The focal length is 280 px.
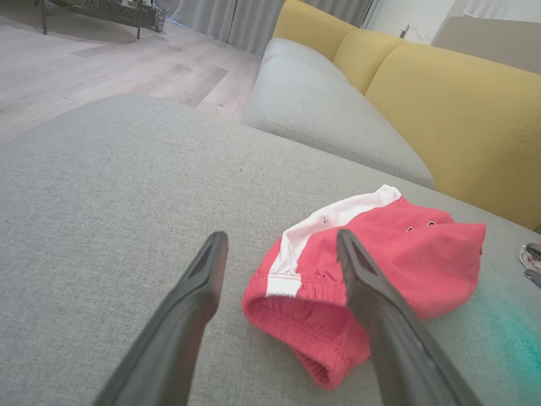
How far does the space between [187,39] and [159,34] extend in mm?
263

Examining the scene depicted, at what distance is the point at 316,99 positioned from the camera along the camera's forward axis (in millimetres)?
831

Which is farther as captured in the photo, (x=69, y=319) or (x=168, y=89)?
(x=168, y=89)

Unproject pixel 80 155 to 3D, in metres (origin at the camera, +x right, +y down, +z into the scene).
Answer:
(-0.193, -0.048, 0.281)

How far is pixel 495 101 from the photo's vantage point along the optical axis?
2.242 feet

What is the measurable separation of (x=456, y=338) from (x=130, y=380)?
0.290 meters

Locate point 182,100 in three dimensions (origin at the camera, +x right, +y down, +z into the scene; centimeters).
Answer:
(-43.0, -50.2, 134.7)

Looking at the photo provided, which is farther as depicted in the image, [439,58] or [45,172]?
[439,58]

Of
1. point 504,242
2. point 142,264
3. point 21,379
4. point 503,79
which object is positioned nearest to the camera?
point 21,379

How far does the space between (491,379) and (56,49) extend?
73.03 inches

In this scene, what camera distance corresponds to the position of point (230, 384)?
17.1cm

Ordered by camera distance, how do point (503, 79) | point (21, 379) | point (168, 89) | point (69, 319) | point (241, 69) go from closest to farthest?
point (21, 379) < point (69, 319) < point (503, 79) < point (168, 89) < point (241, 69)

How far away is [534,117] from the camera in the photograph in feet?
1.957

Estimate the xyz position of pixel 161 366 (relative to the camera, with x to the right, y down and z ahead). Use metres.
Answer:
(-0.024, 0.035, 0.060)

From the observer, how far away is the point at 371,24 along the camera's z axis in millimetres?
2584

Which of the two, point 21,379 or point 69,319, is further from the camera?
point 69,319

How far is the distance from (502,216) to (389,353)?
34.86 inches

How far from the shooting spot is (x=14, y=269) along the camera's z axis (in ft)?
0.586

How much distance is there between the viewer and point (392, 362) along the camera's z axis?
0.202 ft

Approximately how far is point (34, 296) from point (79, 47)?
68.32 inches

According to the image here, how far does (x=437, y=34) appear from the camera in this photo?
1546mm

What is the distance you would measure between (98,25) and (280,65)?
1488 millimetres

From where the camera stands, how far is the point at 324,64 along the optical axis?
5.567ft
